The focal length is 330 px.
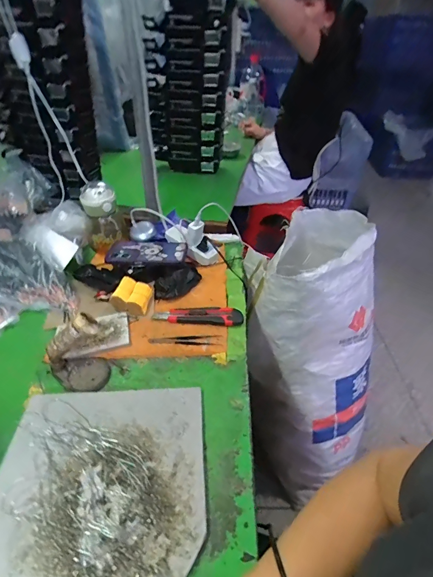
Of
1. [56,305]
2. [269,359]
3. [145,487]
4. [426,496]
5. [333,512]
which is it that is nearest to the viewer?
[426,496]

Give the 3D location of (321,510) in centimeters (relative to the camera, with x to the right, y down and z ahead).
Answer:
(11.4, 24.1, 35.5)

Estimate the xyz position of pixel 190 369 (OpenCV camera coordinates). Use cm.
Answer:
(-4.3, 13.4, 54.5)

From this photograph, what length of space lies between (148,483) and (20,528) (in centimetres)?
14.2

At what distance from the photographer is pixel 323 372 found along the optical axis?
2.498 ft

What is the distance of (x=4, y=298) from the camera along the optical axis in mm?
626

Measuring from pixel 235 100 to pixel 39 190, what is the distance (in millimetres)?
1749

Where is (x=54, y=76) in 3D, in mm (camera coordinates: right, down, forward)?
(-426, -559, 863)

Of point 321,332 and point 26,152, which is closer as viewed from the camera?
point 321,332

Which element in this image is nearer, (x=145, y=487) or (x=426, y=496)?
(x=426, y=496)

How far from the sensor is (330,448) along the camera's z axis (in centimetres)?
89.6

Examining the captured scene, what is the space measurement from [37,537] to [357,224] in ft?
2.844

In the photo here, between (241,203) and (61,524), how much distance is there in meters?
1.613

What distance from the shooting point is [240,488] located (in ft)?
1.327

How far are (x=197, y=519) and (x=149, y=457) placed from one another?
9.4 cm

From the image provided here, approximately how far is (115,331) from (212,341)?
0.581ft

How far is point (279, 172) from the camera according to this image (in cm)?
155.4

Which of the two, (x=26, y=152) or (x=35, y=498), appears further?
(x=26, y=152)

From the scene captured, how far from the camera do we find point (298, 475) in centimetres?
93.7

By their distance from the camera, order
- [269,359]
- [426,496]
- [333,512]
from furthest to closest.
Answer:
[269,359] > [333,512] > [426,496]

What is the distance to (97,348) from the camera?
1.853 ft

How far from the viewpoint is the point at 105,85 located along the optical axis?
1.392 meters

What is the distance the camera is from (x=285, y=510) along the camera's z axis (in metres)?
0.993
